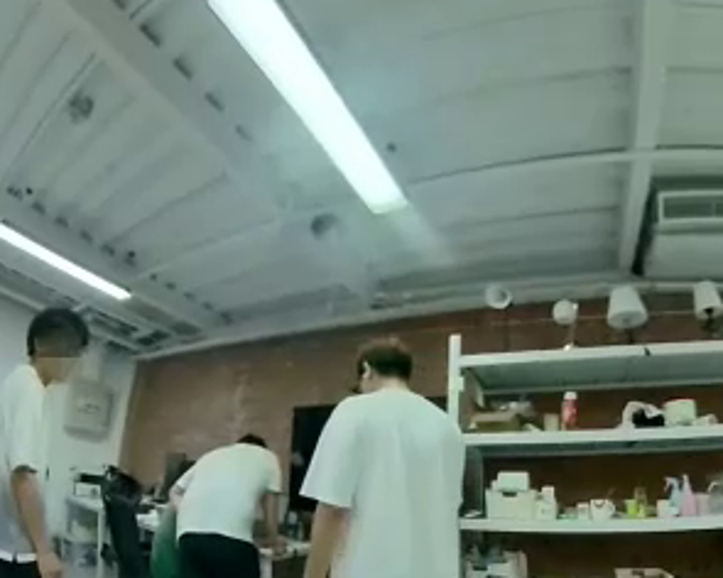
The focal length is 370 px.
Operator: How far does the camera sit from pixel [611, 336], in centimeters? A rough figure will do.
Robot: 205
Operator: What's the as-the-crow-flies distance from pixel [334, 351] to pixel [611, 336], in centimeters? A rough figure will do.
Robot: 213
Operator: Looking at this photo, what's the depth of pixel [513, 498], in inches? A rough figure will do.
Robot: 54
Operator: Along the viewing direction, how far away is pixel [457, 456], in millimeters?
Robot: 1087
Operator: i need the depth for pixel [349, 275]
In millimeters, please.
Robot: 2850
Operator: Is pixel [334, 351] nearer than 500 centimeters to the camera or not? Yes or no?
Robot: yes
